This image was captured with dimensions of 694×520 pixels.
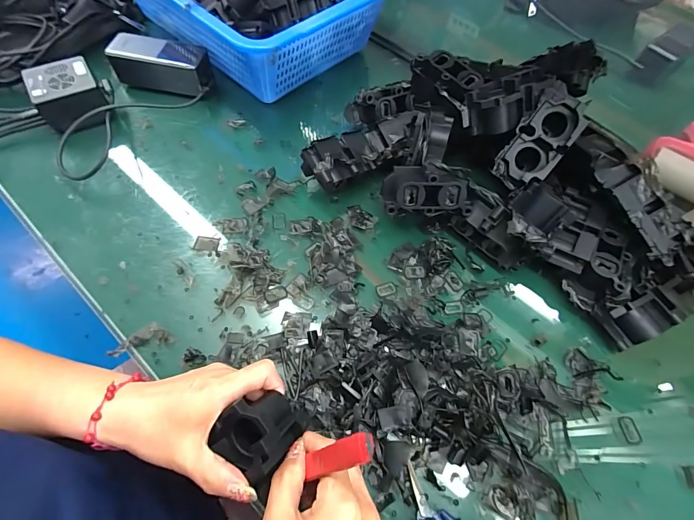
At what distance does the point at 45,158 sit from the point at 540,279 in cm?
65.5

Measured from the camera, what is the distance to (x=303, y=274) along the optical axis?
406mm

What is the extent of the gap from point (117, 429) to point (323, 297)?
212 millimetres

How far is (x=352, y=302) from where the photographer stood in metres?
0.391

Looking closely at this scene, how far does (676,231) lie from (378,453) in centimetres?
39.1

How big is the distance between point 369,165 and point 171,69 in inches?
12.40

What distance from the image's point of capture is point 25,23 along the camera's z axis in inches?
22.44

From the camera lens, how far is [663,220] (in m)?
0.383

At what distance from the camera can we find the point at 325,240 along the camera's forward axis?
423mm

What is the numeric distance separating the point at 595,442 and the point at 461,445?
0.450 feet

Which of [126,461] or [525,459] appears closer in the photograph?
[126,461]

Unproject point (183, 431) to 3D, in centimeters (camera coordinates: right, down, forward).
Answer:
(-11.2, 11.8, 24.2)

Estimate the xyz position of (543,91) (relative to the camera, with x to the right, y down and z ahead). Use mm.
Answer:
(220, -189, 397)

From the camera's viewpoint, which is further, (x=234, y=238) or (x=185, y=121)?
(x=185, y=121)

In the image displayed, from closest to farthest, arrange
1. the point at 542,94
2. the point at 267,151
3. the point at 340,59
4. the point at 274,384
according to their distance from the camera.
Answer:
the point at 274,384 < the point at 542,94 < the point at 267,151 < the point at 340,59

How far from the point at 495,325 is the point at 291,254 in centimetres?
24.5

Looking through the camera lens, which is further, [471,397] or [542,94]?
[542,94]

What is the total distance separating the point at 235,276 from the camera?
1.299 ft

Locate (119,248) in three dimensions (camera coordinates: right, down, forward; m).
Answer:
(-0.263, -0.013, 0.409)

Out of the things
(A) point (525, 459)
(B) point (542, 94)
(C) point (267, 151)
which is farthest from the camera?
(C) point (267, 151)

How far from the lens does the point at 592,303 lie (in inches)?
15.67

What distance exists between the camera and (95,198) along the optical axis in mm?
440

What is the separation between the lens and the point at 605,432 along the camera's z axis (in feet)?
1.148
